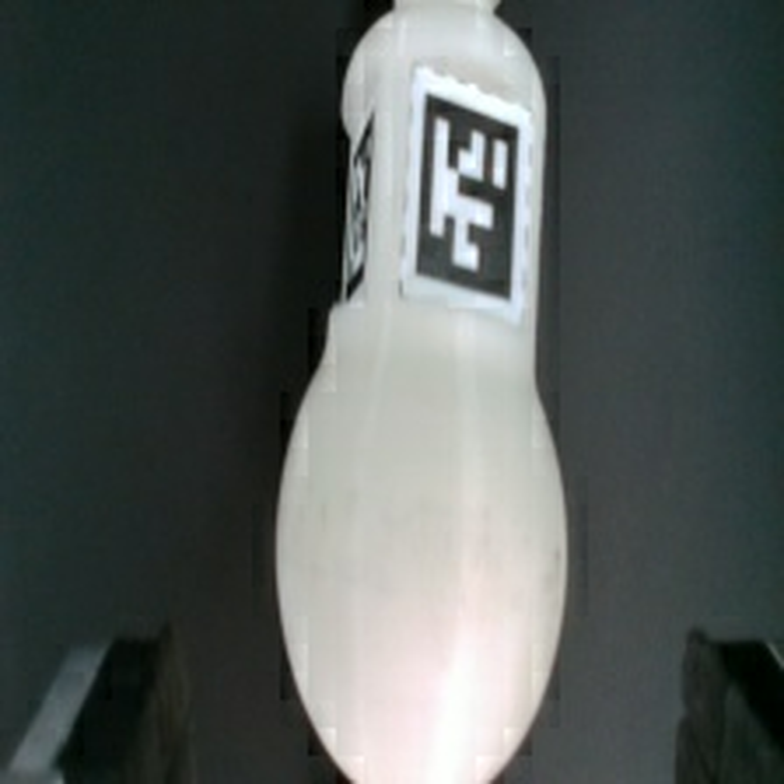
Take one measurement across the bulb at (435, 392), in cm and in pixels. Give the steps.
Actual span ≈ 4.5 cm
Edge pixels: (306, 392), (537, 392)
Apparent span = 537 - 306 = 231 px
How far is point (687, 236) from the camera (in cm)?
15.1
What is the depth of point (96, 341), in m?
0.145
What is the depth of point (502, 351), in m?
0.104
